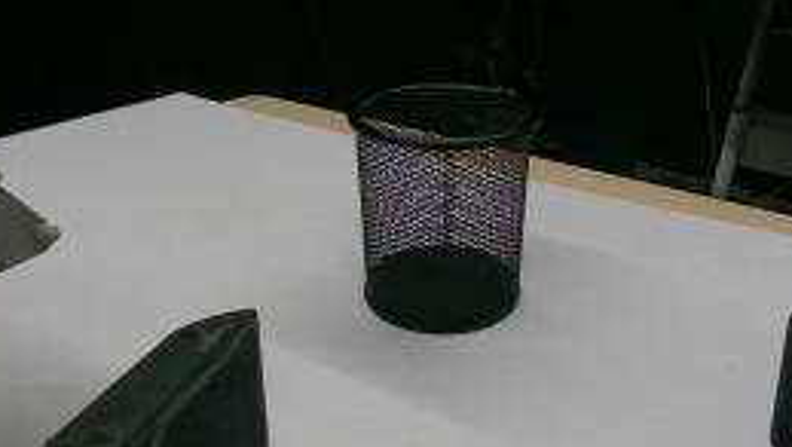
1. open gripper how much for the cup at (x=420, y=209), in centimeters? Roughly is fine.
8 centimeters.
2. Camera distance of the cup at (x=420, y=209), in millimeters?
293 millimeters.
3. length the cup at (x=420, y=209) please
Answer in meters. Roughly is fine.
0.13 meters.
